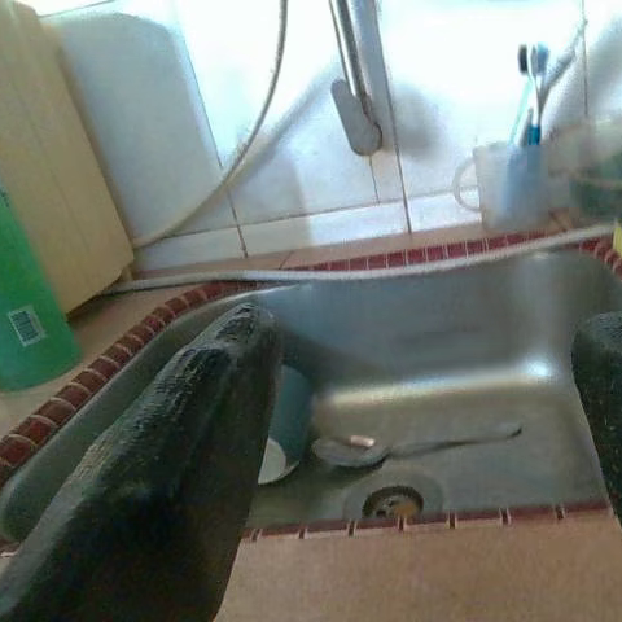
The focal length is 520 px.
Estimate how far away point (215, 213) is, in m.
0.581
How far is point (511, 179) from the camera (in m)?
0.487
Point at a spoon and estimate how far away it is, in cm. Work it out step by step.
Position in the image: (354, 452)
Endpoints: (316, 454), (504, 439)
Apparent size = √((504 − 316)² + (454 − 439)²) = 189 px
Physical size ≈ 17.8 cm
Distance = focal length × physical size ÷ apparent size = 520 × 17.8 ÷ 189 = 49.0 cm
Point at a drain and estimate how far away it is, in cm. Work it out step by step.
Position in the image: (391, 502)
Endpoints: (364, 503), (422, 500)
Apparent size = √((422 − 364)² + (503 − 500)²) = 58 px
Physical size ≈ 5.0 cm
Distance = focal length × physical size ÷ apparent size = 520 × 5.0 ÷ 58 = 44.8 cm
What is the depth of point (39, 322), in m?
0.372
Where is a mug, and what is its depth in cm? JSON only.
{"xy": [285, 447], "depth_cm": 45.3}
